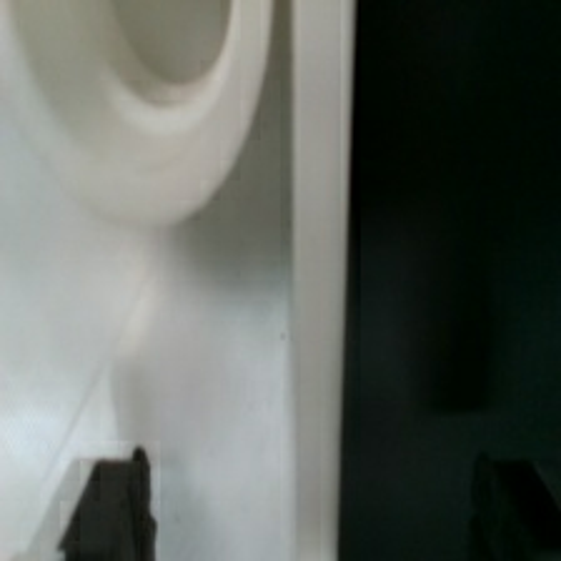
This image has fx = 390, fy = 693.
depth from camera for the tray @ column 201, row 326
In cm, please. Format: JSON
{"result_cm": 8.8}

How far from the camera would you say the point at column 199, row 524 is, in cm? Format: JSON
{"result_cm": 10.0}

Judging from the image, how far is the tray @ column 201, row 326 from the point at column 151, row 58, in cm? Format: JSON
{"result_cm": 3.3}

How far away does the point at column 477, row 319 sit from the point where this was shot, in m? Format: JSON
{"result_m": 0.089}

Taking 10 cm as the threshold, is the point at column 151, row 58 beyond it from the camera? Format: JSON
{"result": false}

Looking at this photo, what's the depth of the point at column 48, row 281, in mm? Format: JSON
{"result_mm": 85}

